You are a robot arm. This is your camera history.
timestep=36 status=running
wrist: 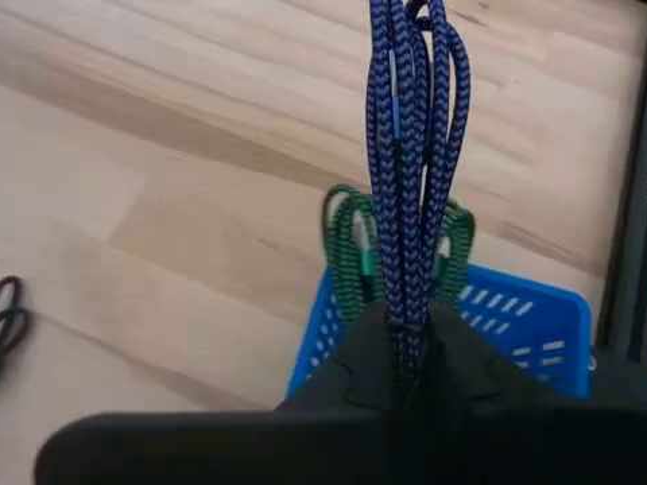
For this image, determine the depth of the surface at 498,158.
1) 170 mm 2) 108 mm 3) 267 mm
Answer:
3
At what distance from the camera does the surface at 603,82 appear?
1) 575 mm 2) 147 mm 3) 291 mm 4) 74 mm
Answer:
3
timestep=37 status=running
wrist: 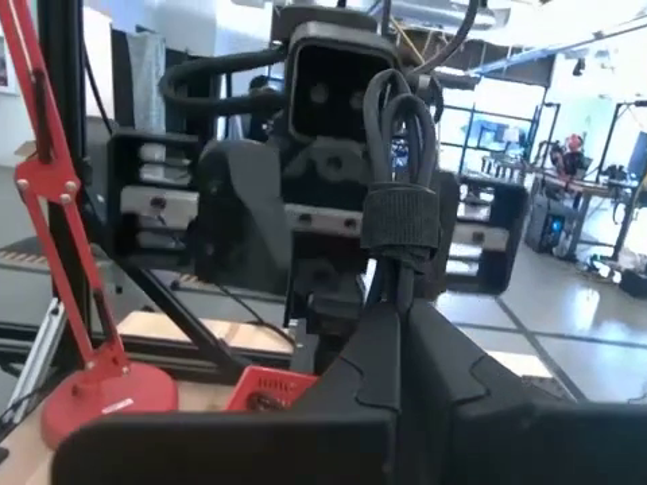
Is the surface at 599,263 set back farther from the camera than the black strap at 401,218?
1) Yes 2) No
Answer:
1
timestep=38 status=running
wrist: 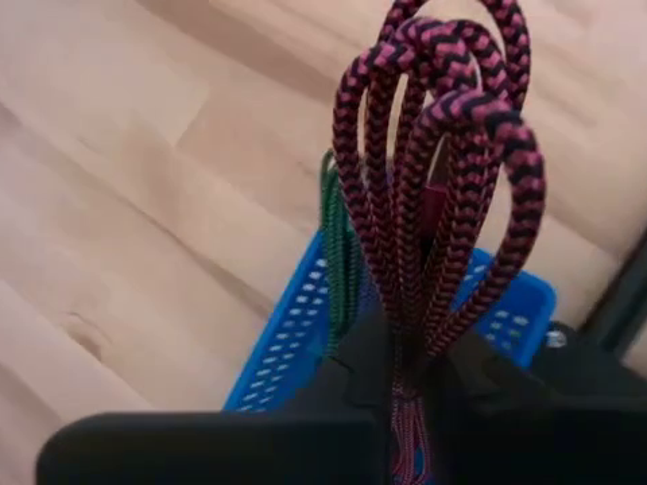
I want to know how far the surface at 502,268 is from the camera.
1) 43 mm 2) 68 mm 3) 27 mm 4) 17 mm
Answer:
2
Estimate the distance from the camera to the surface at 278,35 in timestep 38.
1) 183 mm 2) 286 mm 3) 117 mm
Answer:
2
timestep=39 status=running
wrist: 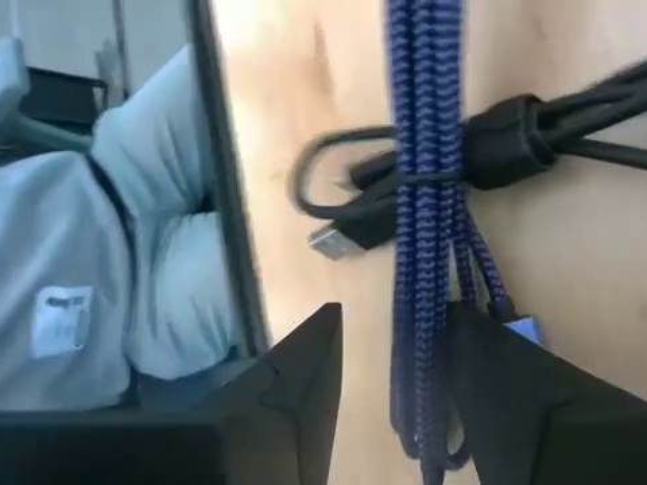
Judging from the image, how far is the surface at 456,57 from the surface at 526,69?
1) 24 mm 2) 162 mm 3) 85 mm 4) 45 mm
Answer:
1
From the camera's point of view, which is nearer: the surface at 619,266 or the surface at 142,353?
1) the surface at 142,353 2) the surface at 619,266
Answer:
2
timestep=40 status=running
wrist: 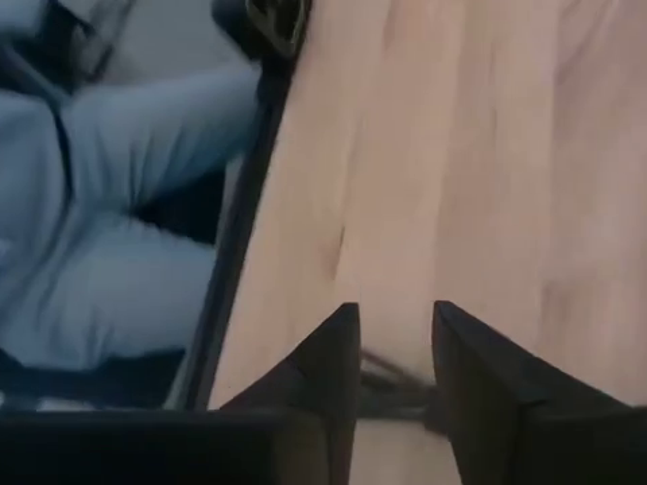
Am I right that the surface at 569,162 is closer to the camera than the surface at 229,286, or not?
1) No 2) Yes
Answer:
2
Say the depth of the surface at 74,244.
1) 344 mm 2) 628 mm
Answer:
2
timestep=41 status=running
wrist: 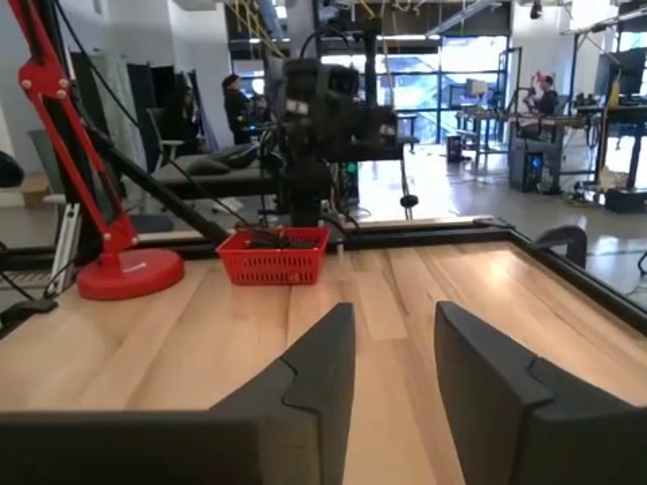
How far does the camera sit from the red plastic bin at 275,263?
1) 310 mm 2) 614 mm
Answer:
2
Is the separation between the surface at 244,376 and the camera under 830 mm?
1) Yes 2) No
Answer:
1
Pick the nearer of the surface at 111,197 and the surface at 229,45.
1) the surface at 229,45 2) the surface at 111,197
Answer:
2
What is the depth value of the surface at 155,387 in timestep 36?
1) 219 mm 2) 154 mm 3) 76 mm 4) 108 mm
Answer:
1
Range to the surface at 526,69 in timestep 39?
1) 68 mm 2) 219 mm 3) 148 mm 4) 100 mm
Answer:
4
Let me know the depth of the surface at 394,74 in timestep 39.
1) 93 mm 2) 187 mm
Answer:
1
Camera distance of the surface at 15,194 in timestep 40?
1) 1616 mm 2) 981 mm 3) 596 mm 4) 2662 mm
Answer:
3
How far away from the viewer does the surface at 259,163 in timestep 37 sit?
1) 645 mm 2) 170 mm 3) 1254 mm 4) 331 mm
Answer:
2
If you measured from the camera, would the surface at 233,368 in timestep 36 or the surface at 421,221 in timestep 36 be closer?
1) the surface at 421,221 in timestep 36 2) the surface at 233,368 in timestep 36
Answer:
1
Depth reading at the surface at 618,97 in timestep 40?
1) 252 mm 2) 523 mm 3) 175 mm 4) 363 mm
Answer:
3
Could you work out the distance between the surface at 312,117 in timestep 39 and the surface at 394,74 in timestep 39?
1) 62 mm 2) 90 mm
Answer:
1
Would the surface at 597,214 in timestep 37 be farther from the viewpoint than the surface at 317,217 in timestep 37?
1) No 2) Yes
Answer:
2
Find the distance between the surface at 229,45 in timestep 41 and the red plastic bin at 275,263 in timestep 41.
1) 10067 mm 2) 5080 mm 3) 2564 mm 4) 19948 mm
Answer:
2
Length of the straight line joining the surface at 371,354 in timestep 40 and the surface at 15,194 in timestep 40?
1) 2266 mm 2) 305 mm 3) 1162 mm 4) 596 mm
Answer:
4
